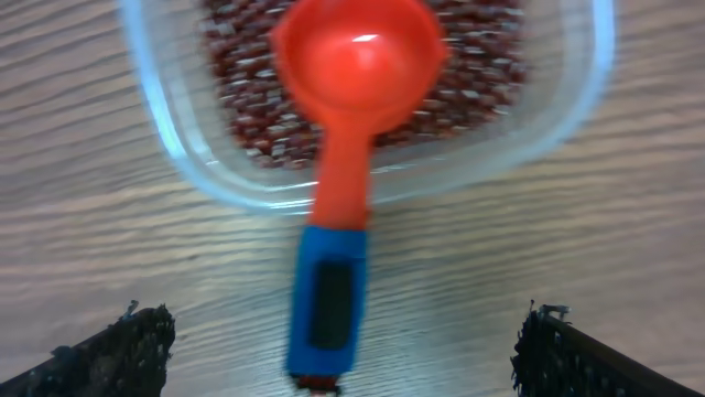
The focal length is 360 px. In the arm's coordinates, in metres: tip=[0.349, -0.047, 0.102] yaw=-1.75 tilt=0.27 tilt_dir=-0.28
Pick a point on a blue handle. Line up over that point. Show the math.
Blue handle: at (332, 266)
Spot straight below the gripper: (347, 298)
Offset right in the image ≈ -0.005 m
Offset up in the image ≈ 0.009 m
Image right, in the arm's axes = (cos(yaw), sin(yaw)) = (cos(-1.75), sin(-1.75)) = (-0.178, -0.984)
Image up, in the arm's axes = (-sin(yaw), cos(yaw)) = (0.984, -0.178)
Move = offset right × image right + offset up × image up = -0.005 × (-0.178, -0.984) + 0.009 × (0.984, -0.178) = (0.010, 0.003) m
New position = tip + move = (0.349, -0.047) + (0.010, 0.003) = (0.359, -0.044) m
Length of the move = √(0.010² + 0.003²) = 0.010 m
Lined up to begin with (within 0.02 m)? 0.010 < 0.02, so yes
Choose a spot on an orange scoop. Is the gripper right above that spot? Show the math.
Orange scoop: at (360, 51)
Spot straight below the gripper: (347, 298)
Offset right in the image ≈ 0.007 m
Offset up in the image ≈ 0.089 m
Image right, in the arm's axes = (cos(yaw), sin(yaw)) = (cos(-1.75), sin(-1.75)) = (-0.178, -0.984)
Image up, in the arm's axes = (-sin(yaw), cos(yaw)) = (0.984, -0.178)
Move = offset right × image right + offset up × image up = 0.007 × (-0.178, -0.984) + 0.089 × (0.984, -0.178) = (0.086, -0.023) m
New position = tip + move = (0.349, -0.047) + (0.086, -0.023) = (0.435, -0.070) m
Length of the move = √(0.086² + (-0.023)²) = 0.089 m
Lined up (within 0.02 m)? 0.089 ≥ 0.02, so no
